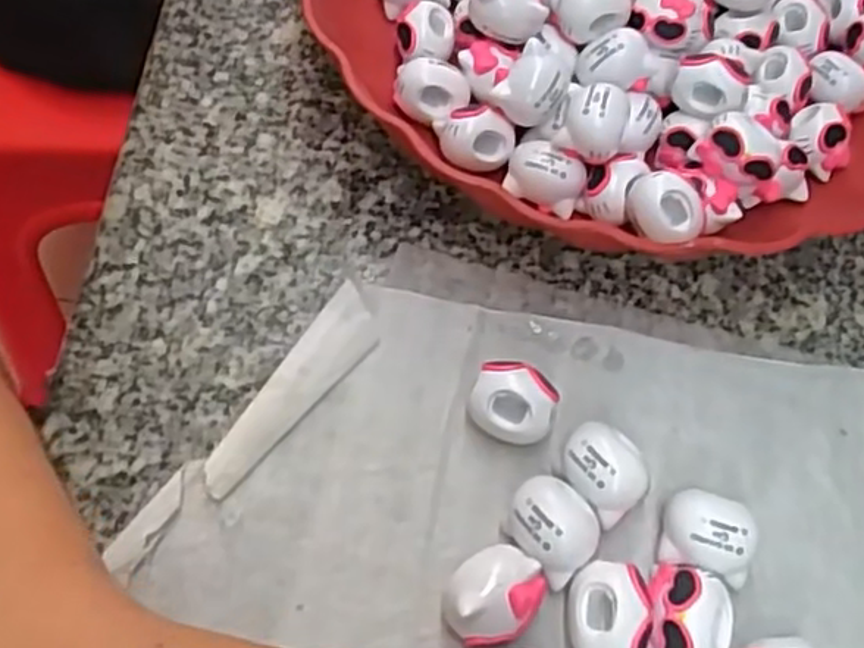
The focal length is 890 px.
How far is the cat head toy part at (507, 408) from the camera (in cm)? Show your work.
Opposite edges: (466, 403), (558, 403)
Real size ≈ 2.7 cm
Apparent size = 558 - 466 = 92 px
Distance from the camera = focal length · real size / apparent size = 890 · 2.7 / 92 = 26.1 cm
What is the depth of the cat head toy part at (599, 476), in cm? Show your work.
Opposite edges: (577, 427), (635, 508)
Real size ≈ 2.8 cm
Apparent size = √((635 - 577)² + (508 - 427)²) = 100 px
Distance from the camera = focal length · real size / apparent size = 890 · 2.8 / 100 = 24.9 cm
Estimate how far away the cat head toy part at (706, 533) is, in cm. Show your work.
Opposite edges: (661, 521), (755, 553)
Real size ≈ 2.8 cm
Apparent size = √((755 - 661)² + (553 - 521)²) = 99 px
Distance from the camera = focal length · real size / apparent size = 890 · 2.8 / 99 = 25.2 cm
